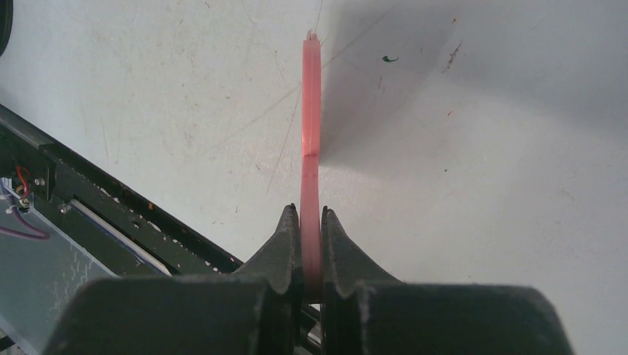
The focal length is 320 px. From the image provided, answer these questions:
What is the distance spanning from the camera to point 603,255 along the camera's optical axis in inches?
8.66

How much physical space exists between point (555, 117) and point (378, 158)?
0.13 metres

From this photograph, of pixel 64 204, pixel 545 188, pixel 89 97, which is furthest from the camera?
pixel 64 204

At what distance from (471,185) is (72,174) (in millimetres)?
518

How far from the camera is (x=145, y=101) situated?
1.211 ft

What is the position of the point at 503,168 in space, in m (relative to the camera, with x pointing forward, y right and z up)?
(0.234, 0.138, 0.006)

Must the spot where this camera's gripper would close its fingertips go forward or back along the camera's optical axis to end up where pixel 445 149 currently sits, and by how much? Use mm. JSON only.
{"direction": "forward", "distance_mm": 98}

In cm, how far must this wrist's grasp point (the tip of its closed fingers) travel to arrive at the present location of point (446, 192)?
14.9

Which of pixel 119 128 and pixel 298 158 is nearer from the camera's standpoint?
pixel 298 158

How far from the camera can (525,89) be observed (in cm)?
21.8

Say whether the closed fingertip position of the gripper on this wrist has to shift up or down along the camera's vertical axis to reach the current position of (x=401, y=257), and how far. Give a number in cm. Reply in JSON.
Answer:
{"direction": "down", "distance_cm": 5.4}

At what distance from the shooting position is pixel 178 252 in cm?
40.0

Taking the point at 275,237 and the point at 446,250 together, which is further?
the point at 446,250

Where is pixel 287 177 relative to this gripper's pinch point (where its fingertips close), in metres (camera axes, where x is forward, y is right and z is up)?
(0.163, -0.027, 0.017)

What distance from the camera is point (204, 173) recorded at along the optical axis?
35.6 cm

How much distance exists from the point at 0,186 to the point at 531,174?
78.0 centimetres

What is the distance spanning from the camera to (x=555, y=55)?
20.7cm

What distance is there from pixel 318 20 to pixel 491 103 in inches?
5.98

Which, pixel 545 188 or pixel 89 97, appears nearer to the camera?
pixel 545 188

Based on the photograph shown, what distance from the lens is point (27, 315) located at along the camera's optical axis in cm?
62.7

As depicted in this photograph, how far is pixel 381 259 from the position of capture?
29.1 cm

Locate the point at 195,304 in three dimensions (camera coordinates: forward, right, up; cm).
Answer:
(3.3, -1.3, -1.3)

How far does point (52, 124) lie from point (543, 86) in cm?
58.6

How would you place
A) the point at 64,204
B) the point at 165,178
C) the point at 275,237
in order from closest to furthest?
1. the point at 275,237
2. the point at 165,178
3. the point at 64,204

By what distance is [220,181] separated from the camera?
0.35 m

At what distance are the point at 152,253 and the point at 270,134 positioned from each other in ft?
0.83

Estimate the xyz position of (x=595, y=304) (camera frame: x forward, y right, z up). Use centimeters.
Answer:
(22.8, 20.1, -9.2)
